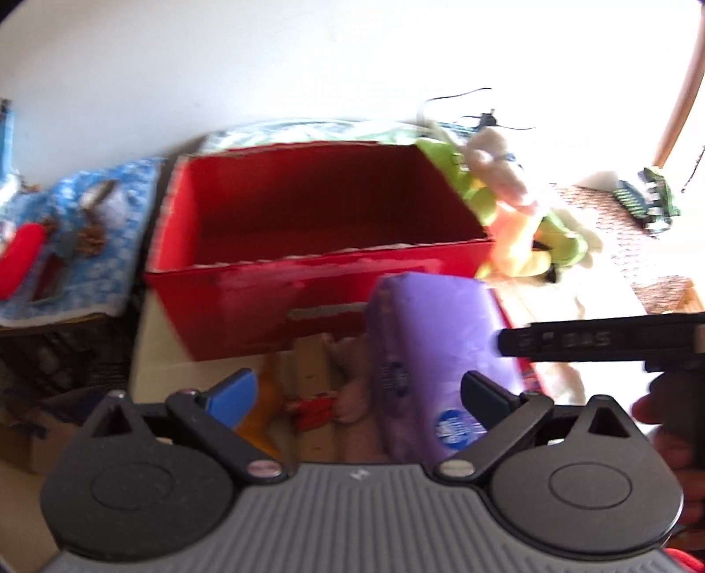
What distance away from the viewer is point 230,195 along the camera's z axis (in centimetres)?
36.5

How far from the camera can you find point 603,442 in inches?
2.27

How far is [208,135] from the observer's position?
0.63 metres

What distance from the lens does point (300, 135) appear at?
0.63 meters

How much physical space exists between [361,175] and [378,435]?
1.004ft

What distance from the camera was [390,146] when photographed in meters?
0.38

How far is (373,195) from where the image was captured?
424 mm

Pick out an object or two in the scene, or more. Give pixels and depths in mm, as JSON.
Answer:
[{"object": "gourd", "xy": [260, 423], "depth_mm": 239}]

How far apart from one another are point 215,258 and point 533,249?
422 millimetres

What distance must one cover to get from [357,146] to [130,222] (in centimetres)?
38.8

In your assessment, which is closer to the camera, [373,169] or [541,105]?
[373,169]

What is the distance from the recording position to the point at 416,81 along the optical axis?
0.65 m

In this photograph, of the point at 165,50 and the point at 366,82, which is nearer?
the point at 165,50

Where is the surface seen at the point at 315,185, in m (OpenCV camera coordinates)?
(-0.059, -0.135, 0.391)

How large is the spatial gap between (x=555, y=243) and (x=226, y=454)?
0.46m

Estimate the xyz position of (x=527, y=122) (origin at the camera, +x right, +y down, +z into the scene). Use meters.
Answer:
(0.475, -0.496, 0.774)

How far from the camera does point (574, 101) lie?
71.9 centimetres

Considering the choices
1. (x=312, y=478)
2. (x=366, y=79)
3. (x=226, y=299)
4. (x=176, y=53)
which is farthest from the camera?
(x=366, y=79)
